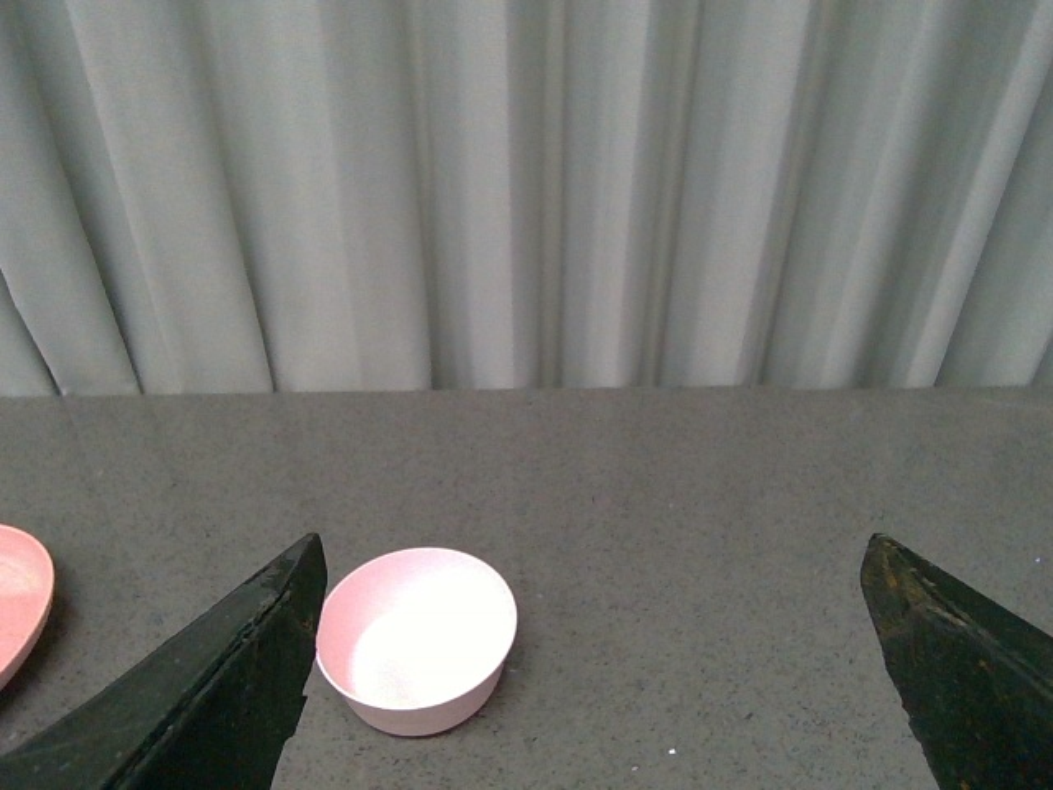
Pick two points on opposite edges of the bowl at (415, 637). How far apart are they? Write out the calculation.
Real size ≈ 12.4 cm
Edges: (417, 548), (417, 736)
Apparent size = 736 − 548 = 188 px
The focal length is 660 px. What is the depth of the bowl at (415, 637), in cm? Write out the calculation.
Distance = focal length × real size ÷ apparent size = 660 × 12.4 ÷ 188 = 43.5 cm
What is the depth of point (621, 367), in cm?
74.9
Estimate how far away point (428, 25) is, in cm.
57.1
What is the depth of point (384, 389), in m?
0.72
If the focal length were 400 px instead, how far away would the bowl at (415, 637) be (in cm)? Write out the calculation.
Distance = focal length × real size ÷ apparent size = 400 × 12.4 ÷ 188 = 26.4 cm
